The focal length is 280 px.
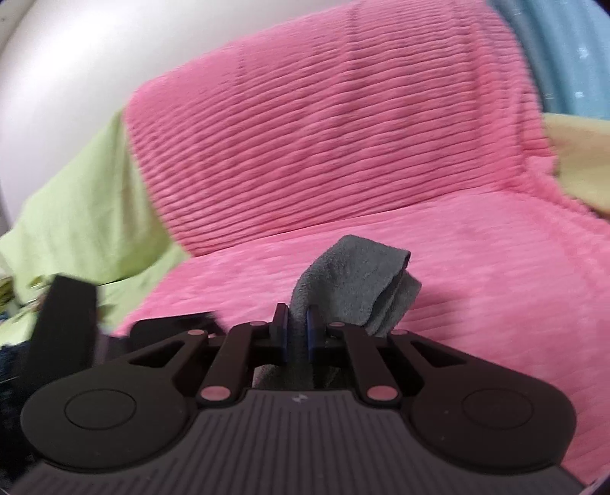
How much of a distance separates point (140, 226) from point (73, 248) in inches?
16.16

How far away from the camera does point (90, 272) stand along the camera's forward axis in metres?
0.787

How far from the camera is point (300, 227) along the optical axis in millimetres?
525

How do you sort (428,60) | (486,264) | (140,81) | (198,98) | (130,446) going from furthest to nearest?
1. (140,81)
2. (198,98)
3. (428,60)
4. (486,264)
5. (130,446)

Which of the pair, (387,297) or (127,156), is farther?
(127,156)

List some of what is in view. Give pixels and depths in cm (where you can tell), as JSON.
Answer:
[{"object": "dark grey microfibre cloth", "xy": [354, 277]}, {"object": "light green sheet", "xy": [76, 198], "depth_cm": 69.8}]

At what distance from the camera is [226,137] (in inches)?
18.92

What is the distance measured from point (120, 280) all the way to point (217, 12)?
2.811ft

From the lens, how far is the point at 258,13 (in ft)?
2.003

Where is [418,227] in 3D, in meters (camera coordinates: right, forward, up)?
(0.186, 0.409, 0.029)

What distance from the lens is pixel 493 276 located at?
251 millimetres

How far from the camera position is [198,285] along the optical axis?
1.548 ft

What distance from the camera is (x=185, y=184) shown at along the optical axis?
539mm

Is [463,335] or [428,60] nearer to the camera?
[463,335]

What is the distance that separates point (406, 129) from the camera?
16.84 inches

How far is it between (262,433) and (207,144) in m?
0.525

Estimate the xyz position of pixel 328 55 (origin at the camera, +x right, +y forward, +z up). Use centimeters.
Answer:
(5.4, 40.7, 32.5)

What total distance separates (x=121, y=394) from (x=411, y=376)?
0.233 ft
